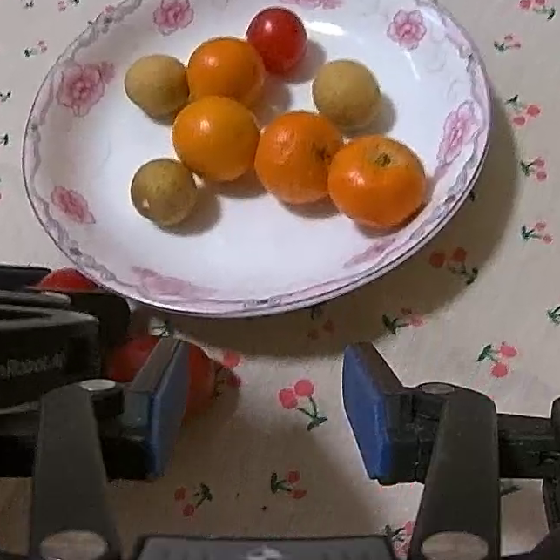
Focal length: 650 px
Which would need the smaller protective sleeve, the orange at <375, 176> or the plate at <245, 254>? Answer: The orange
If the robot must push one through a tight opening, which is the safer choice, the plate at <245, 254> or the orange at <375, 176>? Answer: The orange
